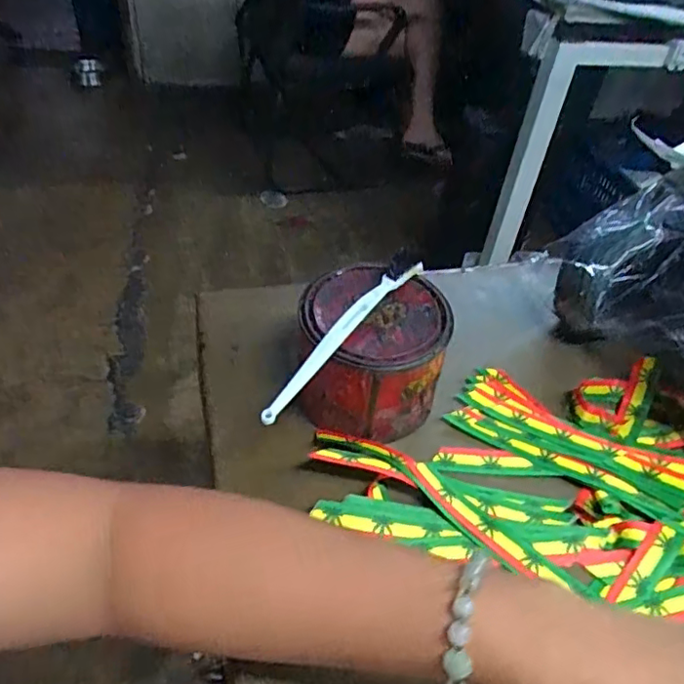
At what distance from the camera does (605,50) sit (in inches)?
45.10

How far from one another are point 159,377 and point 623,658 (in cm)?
130.9

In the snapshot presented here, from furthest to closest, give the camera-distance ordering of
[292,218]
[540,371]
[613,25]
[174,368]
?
[292,218], [174,368], [613,25], [540,371]

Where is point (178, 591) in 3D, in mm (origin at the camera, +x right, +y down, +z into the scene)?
(-70, 107, 255)

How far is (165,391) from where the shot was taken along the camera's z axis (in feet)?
4.691

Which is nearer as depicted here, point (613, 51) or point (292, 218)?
point (613, 51)

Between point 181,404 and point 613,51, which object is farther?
point 181,404

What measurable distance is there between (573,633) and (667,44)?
1.314 metres

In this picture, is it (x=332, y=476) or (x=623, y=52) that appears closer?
(x=332, y=476)

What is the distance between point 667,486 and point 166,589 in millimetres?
330

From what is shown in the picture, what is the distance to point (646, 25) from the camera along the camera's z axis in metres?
1.110

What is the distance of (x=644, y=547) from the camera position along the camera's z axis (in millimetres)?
378

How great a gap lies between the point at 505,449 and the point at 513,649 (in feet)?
0.740

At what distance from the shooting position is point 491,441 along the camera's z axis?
17.19 inches

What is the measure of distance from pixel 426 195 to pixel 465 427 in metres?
1.633

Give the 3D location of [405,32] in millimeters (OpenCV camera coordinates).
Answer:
(197, -959, 1811)

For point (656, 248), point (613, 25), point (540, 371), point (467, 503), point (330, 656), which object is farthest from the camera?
point (613, 25)

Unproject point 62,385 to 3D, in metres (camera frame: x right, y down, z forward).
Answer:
(-0.669, 0.105, 1.418)

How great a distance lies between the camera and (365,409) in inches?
15.97

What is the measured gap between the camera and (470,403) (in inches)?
18.04

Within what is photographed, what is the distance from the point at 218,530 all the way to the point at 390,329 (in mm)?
184

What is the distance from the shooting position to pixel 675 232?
471 millimetres

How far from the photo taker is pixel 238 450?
42.4cm
